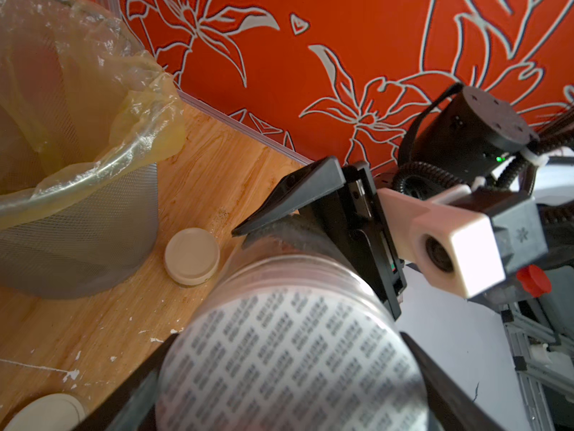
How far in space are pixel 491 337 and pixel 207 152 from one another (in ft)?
2.736

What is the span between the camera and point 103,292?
15.01 inches

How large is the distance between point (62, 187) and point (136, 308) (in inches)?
11.07

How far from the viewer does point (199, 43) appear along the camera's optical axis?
0.602 metres

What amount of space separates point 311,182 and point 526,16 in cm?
54.9

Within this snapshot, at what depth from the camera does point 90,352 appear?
1.134 ft

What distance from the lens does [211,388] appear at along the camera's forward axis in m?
0.070

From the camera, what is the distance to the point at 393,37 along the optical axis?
479 millimetres

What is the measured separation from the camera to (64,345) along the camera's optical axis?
13.37 inches

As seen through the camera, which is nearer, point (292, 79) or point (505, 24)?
point (505, 24)

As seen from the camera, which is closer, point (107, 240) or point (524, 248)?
point (524, 248)

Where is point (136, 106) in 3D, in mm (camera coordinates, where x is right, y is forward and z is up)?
(-143, 227, 98)

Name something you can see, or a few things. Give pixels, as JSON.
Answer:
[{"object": "grey mesh bin", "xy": [69, 254]}]

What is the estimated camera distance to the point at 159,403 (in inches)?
2.84

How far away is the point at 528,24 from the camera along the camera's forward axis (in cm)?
41.0

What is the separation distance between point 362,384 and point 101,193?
0.249 m

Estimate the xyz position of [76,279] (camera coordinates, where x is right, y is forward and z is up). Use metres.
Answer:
(-0.283, 0.327, -0.080)

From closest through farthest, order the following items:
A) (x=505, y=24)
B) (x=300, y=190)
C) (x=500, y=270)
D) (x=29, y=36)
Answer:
(x=500, y=270) < (x=300, y=190) < (x=29, y=36) < (x=505, y=24)
